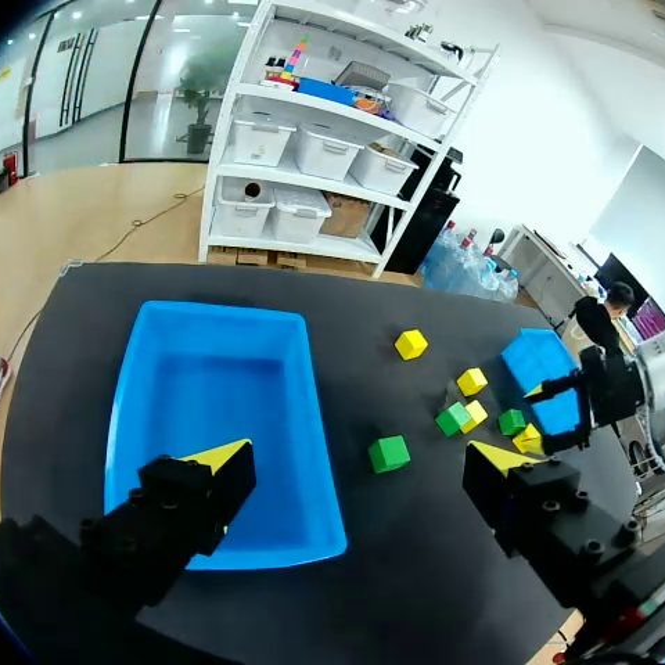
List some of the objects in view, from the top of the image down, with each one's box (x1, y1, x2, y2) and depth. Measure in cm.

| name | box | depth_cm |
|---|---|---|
| white storage bin | [385, 83, 454, 137] | 107.5 |
| white metal shelf | [237, 83, 441, 151] | 106.9 |
| white storage bin | [231, 112, 296, 166] | 102.6 |
| white storage bin | [296, 123, 363, 180] | 116.9 |
| white storage bin | [351, 145, 418, 195] | 132.3 |
| white metal shelf | [218, 151, 410, 211] | 117.9 |
| white storage bin | [212, 177, 276, 237] | 128.5 |
| white storage bin | [272, 187, 332, 244] | 138.8 |
| white metal shelf | [208, 223, 381, 265] | 176.5 |
| blue plastic tray | [104, 302, 346, 569] | 27.3 |
| blue plastic bin | [502, 328, 579, 435] | 46.3 |
| yellow cube | [395, 330, 428, 360] | 40.8 |
| yellow cube | [457, 367, 488, 396] | 41.1 |
| yellow cube | [460, 400, 488, 434] | 36.4 |
| green cube | [435, 402, 471, 436] | 34.5 |
| green cube | [499, 409, 526, 436] | 38.5 |
| green cube | [369, 435, 410, 474] | 27.9 |

